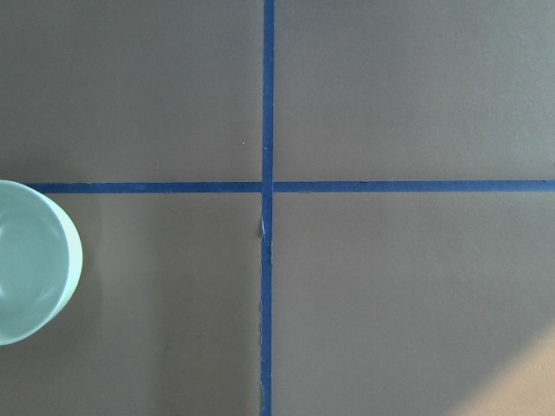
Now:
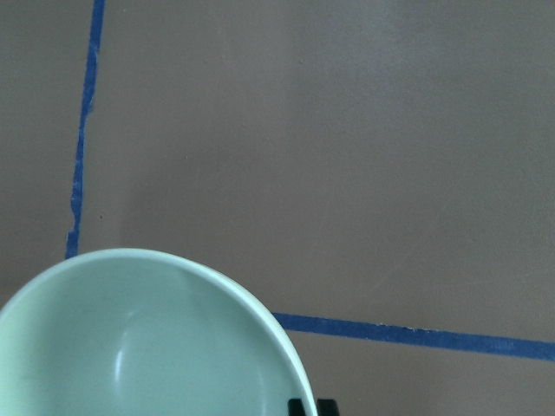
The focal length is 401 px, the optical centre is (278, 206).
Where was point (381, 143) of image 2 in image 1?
[69, 71]
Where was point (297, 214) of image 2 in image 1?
[20, 119]
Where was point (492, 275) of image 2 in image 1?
[132, 146]
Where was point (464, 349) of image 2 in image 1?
[118, 192]
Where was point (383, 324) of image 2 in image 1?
[73, 182]
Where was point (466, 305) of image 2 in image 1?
[119, 166]
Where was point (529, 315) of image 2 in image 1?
[153, 168]
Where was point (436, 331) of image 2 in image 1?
[103, 183]
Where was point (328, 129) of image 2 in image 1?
[37, 64]
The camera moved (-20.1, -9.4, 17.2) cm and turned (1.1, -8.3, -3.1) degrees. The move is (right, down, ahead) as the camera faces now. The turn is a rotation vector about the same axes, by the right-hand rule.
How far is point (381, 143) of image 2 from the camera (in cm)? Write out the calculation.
Match in image 1: (69, 71)
Lens distortion: small
With the camera's turn undone = (69, 71) rotated by (-1.1, 8.3, 3.1) degrees = (146, 78)
Shift in x = 146 - 381 = -235 px
Pixels from centre = 146 - 278 = -132 px
Depth = (focal length · move right - pixels from centre · move ahead) / shift = (401 · (-20.1) - (-132) · 17.2) / (-235) = (-8060.1 - (-2270.4)) / (-235) = -5789.7 / (-235) = 24.6 cm
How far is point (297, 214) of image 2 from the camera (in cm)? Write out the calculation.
Match in image 1: (20, 119)
Lens distortion: small
With the camera's turn undone = (20, 119) rotated by (-1.1, 8.3, 3.1) degrees = (101, 122)
Shift in x = 101 - 297 = -196 px
Pixels from centre = 101 - 278 = -177 px
Depth = (focal length · move right - pixels from centre · move ahead) / shift = (401 · (-20.1) - (-177) · 17.2) / (-196) = (-8060.1 - (-3044.4)) / (-196) = -5015.7 / (-196) = 25.6 cm
